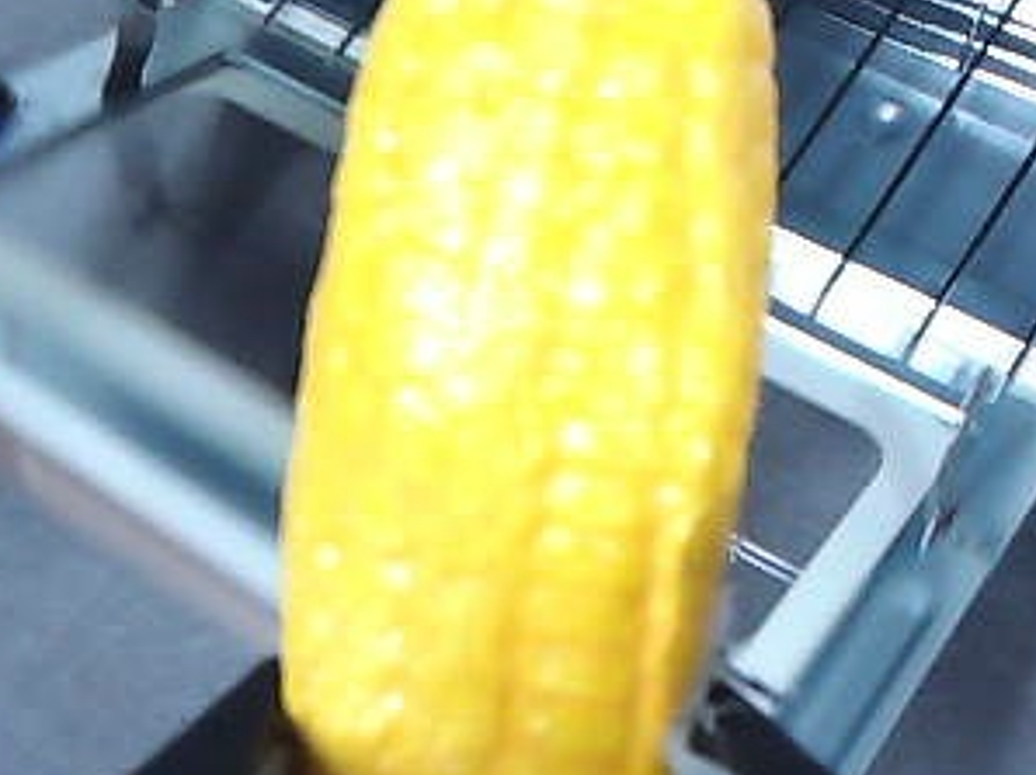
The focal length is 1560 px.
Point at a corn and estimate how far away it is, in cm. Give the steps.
Position in the image: (533, 349)
Edges: (285, 505), (725, 542)
Apparent size = sqrt((725 - 285)^2 + (542 - 505)^2) = 442 px
Physical size ≈ 3.2 cm
Depth = focal length * physical size / apparent size = 1560 * 3.2 / 442 = 11.3 cm
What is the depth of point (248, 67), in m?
0.473
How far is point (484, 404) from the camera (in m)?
0.106
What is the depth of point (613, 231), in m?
0.105
